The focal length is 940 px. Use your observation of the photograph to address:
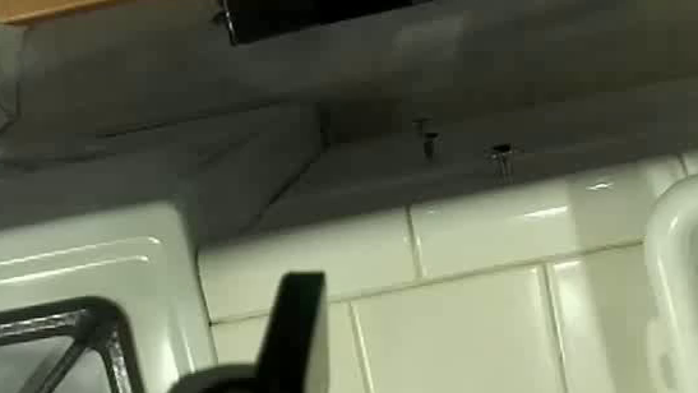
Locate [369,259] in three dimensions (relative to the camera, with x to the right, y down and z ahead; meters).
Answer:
(0.012, 0.036, 0.527)

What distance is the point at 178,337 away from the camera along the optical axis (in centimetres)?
54.1

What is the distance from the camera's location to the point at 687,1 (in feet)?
4.406

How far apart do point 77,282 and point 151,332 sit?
50 mm

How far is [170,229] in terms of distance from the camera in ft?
1.734

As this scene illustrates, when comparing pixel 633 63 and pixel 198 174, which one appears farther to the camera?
pixel 633 63

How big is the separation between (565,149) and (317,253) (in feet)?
0.578

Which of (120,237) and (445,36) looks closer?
(120,237)

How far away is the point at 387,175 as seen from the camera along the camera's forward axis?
2.127 ft

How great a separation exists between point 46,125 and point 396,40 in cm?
55.0

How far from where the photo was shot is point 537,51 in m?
1.370

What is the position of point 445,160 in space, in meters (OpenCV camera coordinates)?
(0.069, -0.026, 0.654)

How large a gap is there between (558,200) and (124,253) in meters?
0.244

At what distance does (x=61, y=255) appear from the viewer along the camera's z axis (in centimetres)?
53.4

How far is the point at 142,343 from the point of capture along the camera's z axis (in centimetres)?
54.3

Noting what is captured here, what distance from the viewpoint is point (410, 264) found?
52.6 cm

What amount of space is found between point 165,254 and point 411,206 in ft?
0.460

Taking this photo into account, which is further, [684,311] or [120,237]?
[120,237]

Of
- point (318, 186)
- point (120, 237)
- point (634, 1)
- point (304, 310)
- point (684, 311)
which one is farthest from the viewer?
point (634, 1)

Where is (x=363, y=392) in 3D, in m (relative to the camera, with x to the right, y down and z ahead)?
(0.009, 0.113, 0.539)

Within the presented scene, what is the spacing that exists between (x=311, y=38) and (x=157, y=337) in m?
0.918

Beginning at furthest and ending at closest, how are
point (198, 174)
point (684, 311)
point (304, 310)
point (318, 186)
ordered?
point (318, 186) > point (198, 174) > point (684, 311) > point (304, 310)

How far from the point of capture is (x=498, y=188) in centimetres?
52.5
